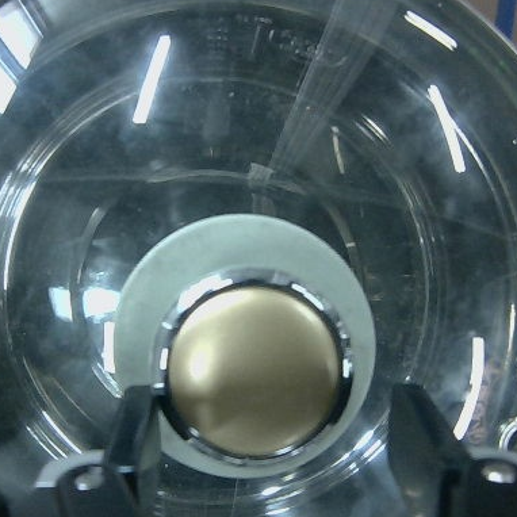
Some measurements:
lateral gap from the gripper to the pot @ <161, 148> ... left: 3 cm
the pot @ <161, 148> forward distance from tips along the gripper's axis ... 5 cm
the pot @ <161, 148> vertical alignment error from the tool axis, hand camera ... up: 7 cm
